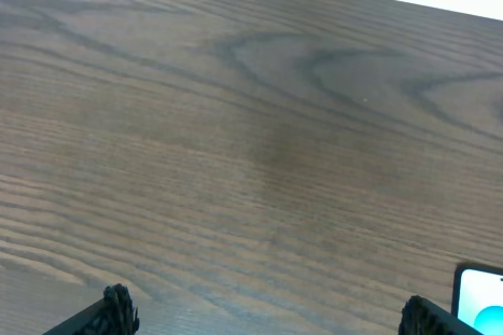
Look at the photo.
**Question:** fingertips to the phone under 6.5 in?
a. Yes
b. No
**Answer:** b

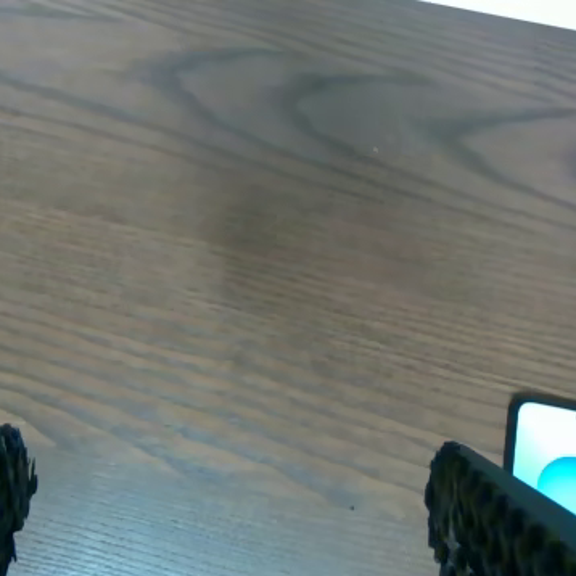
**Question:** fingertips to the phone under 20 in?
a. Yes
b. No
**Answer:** a

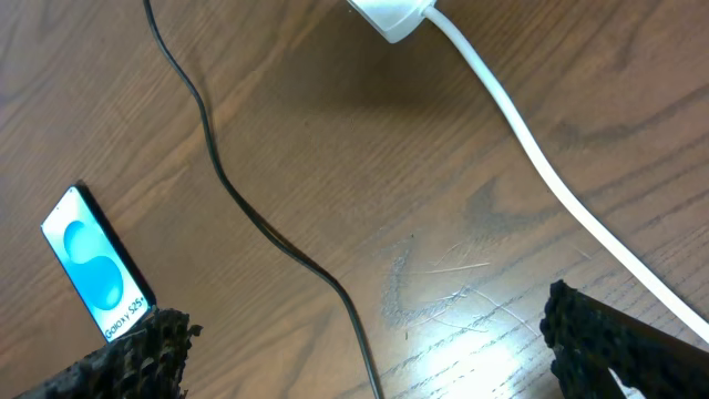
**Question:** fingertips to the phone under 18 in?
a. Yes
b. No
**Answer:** a

